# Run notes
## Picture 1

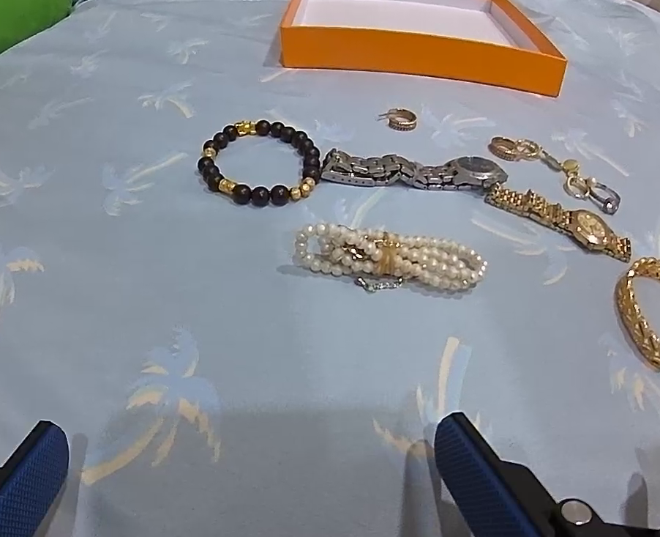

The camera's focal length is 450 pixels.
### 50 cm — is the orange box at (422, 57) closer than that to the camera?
Yes.

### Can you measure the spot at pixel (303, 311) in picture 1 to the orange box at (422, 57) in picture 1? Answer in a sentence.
I get 21.9 cm.

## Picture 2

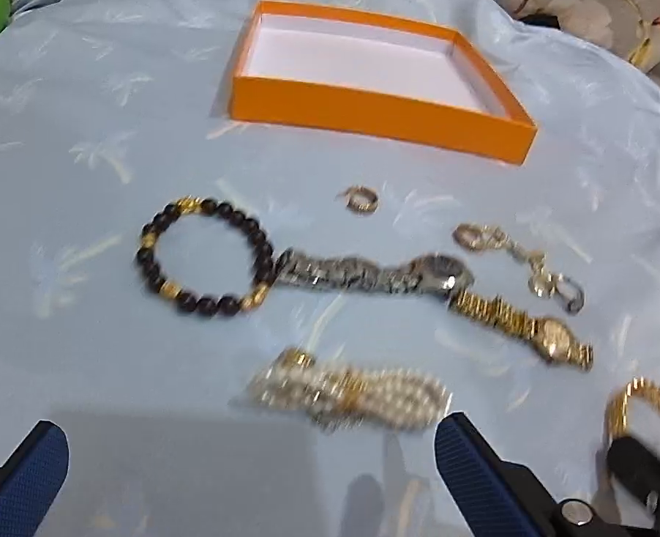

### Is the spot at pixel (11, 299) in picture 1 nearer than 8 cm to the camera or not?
No.

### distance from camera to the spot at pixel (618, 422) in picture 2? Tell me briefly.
16.4 cm from the camera.

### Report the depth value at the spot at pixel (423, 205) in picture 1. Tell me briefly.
Estimated at 19.5 cm.

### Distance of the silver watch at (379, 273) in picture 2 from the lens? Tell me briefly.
Close to 19.1 cm.

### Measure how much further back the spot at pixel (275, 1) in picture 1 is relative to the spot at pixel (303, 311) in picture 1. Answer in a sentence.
I'd say 26.1 cm.

